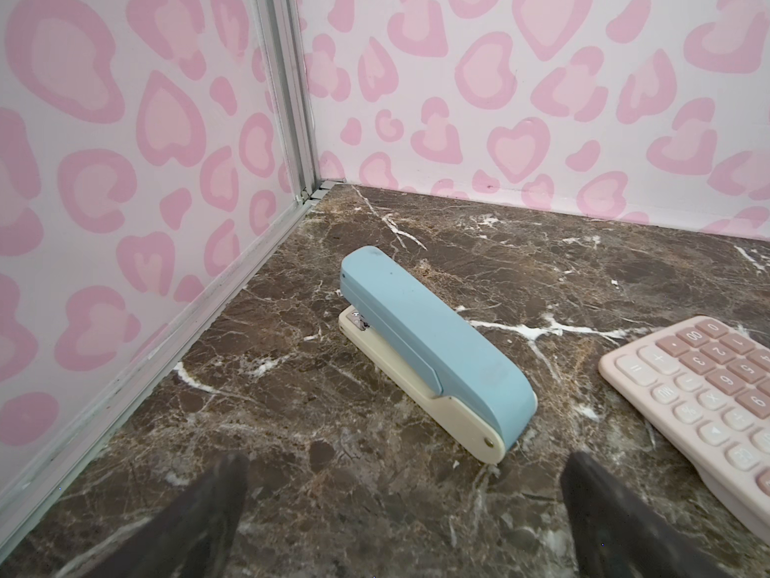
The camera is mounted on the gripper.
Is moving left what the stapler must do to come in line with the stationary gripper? Yep
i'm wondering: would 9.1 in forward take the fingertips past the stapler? Yep
